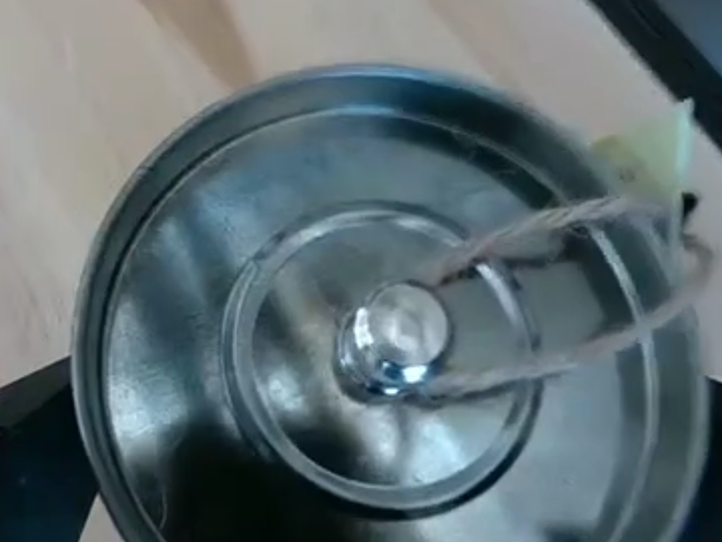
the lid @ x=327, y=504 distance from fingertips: 24 millimetres.
